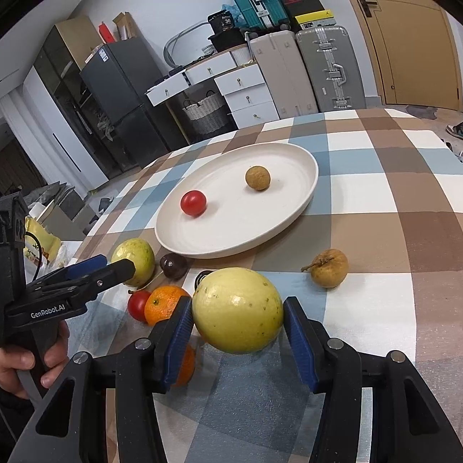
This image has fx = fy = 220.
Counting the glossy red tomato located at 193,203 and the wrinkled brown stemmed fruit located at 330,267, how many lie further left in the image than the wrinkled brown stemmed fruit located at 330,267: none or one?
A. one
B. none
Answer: A.
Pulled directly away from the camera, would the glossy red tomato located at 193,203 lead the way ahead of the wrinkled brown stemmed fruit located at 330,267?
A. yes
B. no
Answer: A.
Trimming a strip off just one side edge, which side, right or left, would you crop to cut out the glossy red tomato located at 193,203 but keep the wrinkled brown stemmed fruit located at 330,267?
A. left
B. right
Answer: A.
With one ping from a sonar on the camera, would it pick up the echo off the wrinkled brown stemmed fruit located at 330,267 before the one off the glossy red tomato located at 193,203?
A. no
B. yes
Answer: B.
